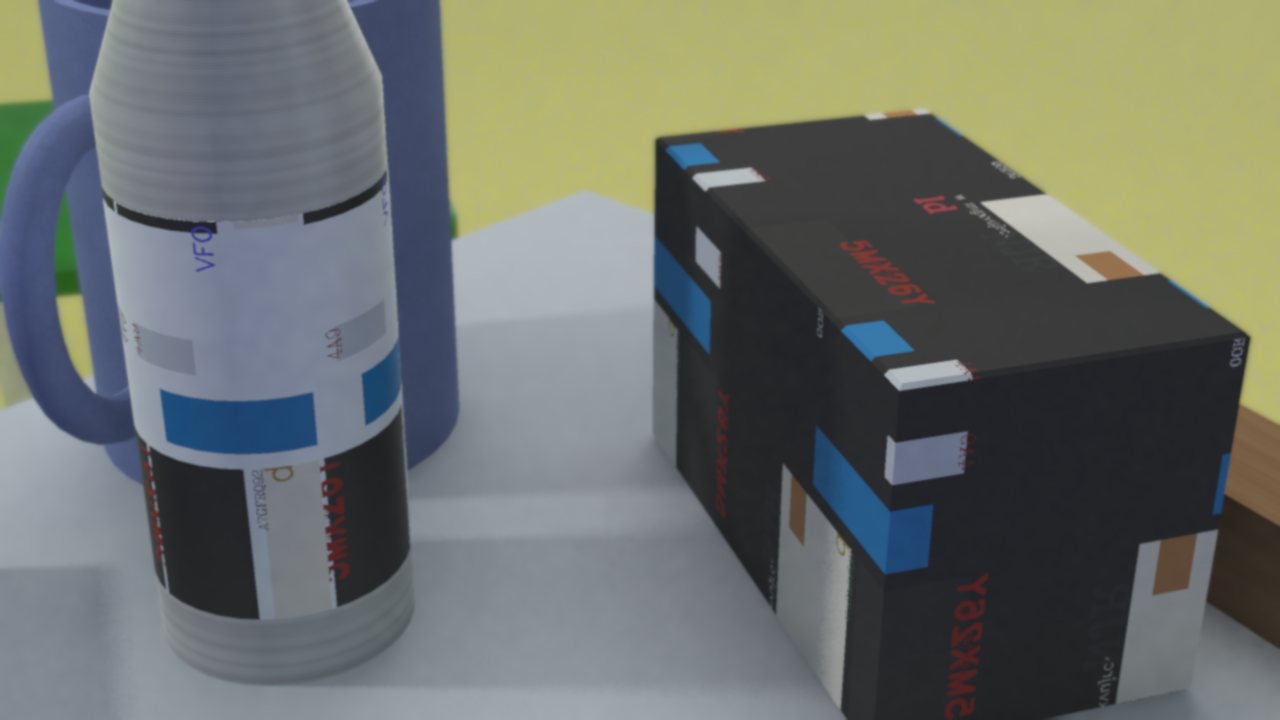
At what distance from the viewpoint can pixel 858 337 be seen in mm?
300

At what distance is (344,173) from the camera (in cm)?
30.1

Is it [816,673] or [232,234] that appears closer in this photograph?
[232,234]

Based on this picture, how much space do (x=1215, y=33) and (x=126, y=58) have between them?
3554 mm

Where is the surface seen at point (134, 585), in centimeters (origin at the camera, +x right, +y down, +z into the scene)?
(-10.3, 4.6, 36.6)

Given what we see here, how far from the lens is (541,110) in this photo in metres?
3.133

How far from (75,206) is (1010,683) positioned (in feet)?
0.709

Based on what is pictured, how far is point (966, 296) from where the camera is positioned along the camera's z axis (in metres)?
0.315

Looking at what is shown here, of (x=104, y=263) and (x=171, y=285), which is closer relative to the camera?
(x=171, y=285)

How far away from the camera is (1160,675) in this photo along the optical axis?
0.331 metres

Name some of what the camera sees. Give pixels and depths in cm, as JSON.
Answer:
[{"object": "box", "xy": [939, 417], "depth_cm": 29.0}]

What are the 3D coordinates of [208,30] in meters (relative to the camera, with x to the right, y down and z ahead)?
(-0.069, -0.052, 0.286)

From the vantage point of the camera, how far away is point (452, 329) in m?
0.418

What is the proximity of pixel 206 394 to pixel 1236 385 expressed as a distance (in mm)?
177

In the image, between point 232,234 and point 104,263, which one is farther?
point 104,263

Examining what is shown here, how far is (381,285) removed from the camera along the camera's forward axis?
318mm

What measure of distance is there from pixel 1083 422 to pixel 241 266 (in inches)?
5.61

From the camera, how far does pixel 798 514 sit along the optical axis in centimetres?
33.6
